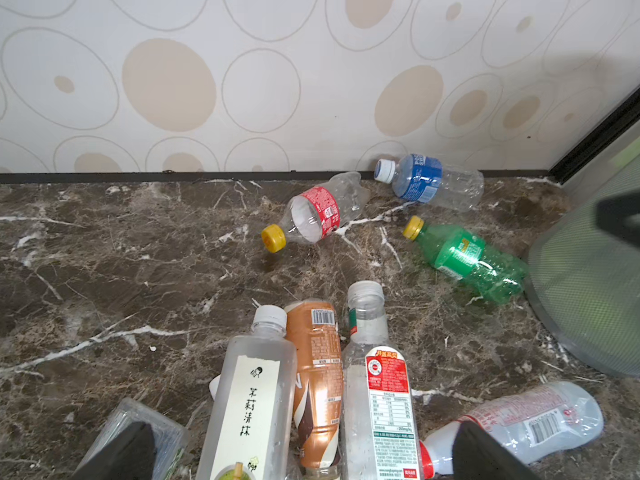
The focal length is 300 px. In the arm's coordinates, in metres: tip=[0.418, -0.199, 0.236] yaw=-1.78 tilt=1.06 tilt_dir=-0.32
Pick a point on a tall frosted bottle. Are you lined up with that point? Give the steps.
Tall frosted bottle: pixel (247, 419)
Where the gripper would land if lowered straight down: (260, 463)
Gap right in the picture ≈ -0.010 m
Gap up in the picture ≈ 0.023 m
Picture right, in the arm's axes = (cos(yaw), sin(yaw)) = (cos(-1.78), sin(-1.78)) = (-0.208, -0.978)
Picture up, in the arm's axes = (-sin(yaw), cos(yaw)) = (0.978, -0.208)
Move = gap right × picture right + gap up × picture up = -0.010 × (-0.208, -0.978) + 0.023 × (0.978, -0.208) = (0.025, 0.005) m
New position = tip + move = (0.418, -0.199) + (0.025, 0.005) = (0.443, -0.194) m
Length of the move = √(0.025² + 0.005²) = 0.025 m
Lined up (within 0.02 m)? 0.025 ≥ 0.02, so no
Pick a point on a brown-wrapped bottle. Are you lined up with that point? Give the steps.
Brown-wrapped bottle: pixel (314, 372)
Where the gripper would land if lowered straight down: (260, 463)
Gap right in the picture ≈ 0.050 m
Gap up in the picture ≈ 0.068 m
Picture right, in the arm's axes = (cos(yaw), sin(yaw)) = (cos(-1.78), sin(-1.78)) = (-0.208, -0.978)
Picture up, in the arm's axes = (-sin(yaw), cos(yaw)) = (0.978, -0.208)
Move = gap right × picture right + gap up × picture up = 0.050 × (-0.208, -0.978) + 0.068 × (0.978, -0.208) = (0.056, -0.063) m
New position = tip + move = (0.418, -0.199) + (0.056, -0.063) = (0.474, -0.262) m
Length of the move = √(0.056² + (-0.063)²) = 0.084 m
Lined up (within 0.02 m)? 0.084 ≥ 0.02, so no
